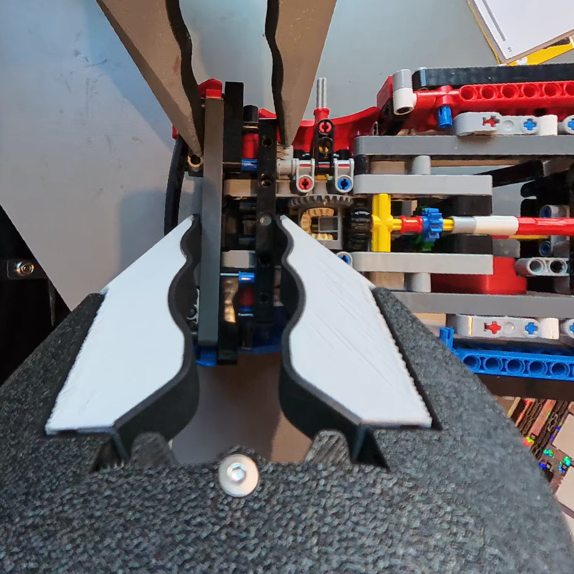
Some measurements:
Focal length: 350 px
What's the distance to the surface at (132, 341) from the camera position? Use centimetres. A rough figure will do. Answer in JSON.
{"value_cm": 8}

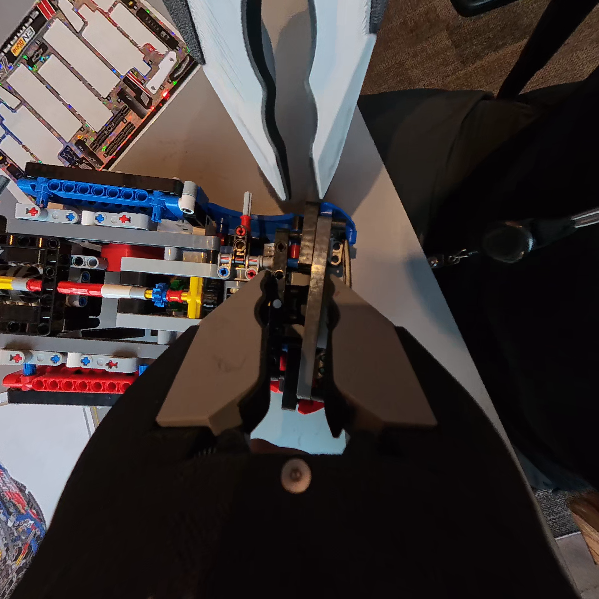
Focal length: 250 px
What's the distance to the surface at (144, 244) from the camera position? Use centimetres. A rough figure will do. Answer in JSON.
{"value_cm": 14}

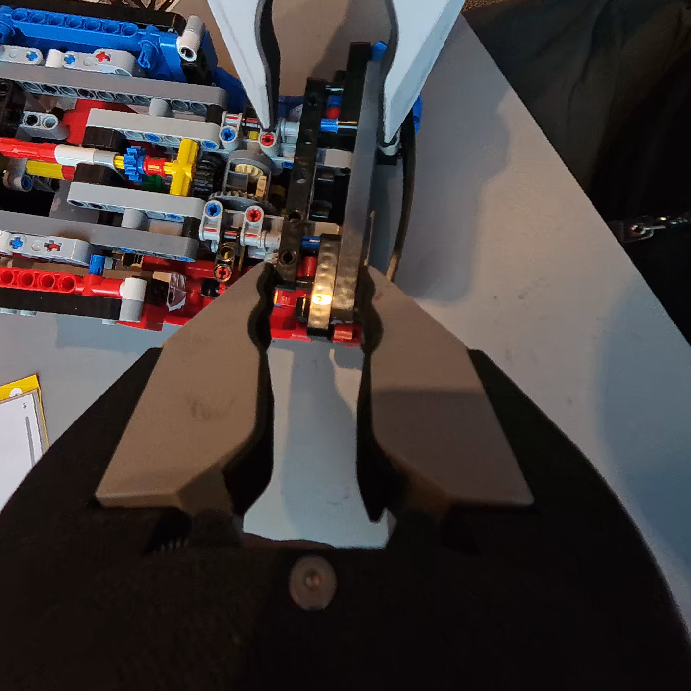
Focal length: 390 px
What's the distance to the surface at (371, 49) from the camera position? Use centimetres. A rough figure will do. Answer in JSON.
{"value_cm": 15}

